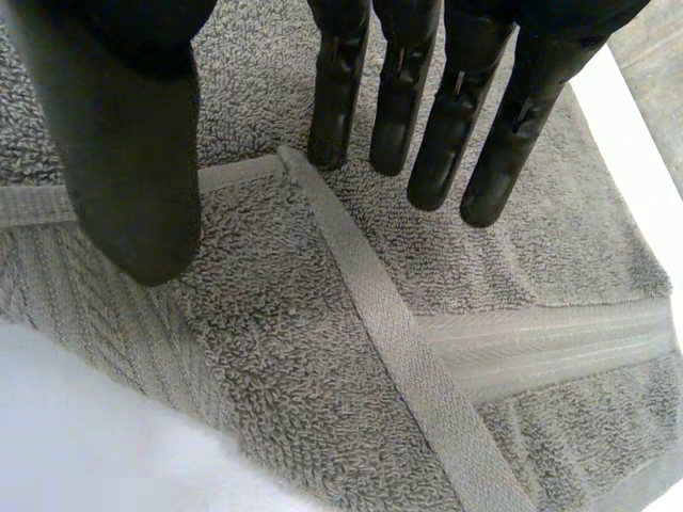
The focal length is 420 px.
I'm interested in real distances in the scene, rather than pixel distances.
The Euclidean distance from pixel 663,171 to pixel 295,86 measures 21 inches.
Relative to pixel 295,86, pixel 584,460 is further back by 1 inch.
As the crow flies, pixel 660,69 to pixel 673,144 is 4 inches.
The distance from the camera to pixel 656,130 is 21 inches.
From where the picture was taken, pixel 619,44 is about 22 inches away.
